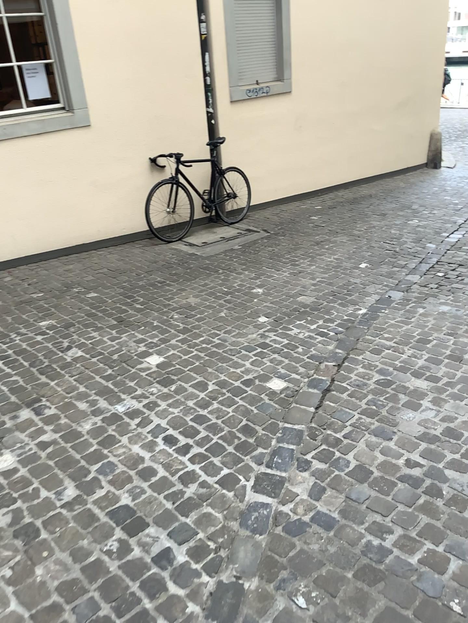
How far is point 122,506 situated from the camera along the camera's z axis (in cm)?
207

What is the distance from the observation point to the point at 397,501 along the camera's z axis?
6.61 ft

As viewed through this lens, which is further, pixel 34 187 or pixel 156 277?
pixel 34 187

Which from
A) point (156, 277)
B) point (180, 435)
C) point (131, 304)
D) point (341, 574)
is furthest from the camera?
point (156, 277)

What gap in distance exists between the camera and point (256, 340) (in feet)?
11.1

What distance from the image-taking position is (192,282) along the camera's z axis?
4.48 meters

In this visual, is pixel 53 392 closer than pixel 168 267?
Yes

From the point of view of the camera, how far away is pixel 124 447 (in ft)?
7.89

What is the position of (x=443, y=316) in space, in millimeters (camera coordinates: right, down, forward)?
(1487, 83, 3666)

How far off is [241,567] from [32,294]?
123 inches

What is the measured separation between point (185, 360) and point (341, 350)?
973 mm

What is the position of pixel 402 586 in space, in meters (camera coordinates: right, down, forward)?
(0.54, 0.91, 1.67)

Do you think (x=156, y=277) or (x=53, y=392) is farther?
(x=156, y=277)

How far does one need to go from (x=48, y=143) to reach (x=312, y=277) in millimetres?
2775

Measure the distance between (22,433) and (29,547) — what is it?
2.45 ft

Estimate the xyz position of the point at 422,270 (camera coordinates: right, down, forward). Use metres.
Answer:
(1.67, -0.31, 4.60)

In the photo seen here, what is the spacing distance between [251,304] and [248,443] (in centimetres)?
170

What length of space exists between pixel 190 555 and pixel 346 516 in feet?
1.97

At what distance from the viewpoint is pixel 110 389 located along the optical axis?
9.46 ft

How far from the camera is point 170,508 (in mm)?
2055

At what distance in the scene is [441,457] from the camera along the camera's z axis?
7.31 feet

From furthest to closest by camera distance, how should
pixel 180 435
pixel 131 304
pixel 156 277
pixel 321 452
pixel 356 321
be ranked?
pixel 156 277, pixel 131 304, pixel 356 321, pixel 180 435, pixel 321 452

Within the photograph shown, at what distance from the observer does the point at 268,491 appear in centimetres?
212
